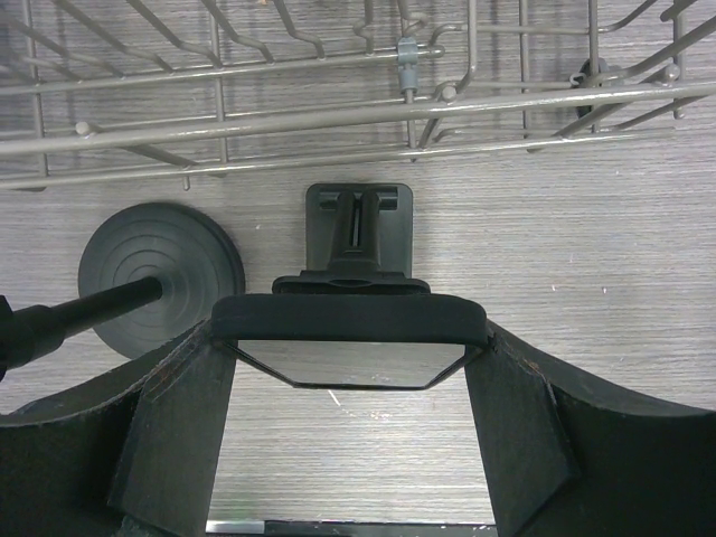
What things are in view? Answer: A grey wire rack, a round black base with a rod, a black stand-like object, and dark gripper jaws.
Which object, the black round disc near column 161, row 273 or the point near column 359, row 224, has more distance to the camera? Format: JSON Answer: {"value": "black round disc"}
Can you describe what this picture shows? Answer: A gripper's dark jaws reach over a grey wood-grain surface, near a black stand-like object, a round black base with a rod, and a grey wire rack.
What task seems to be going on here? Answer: Gripping a black stand-like object
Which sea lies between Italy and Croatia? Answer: The Adriatic Sea lies between Italy and Croatia.
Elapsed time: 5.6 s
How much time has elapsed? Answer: 5.6 seconds
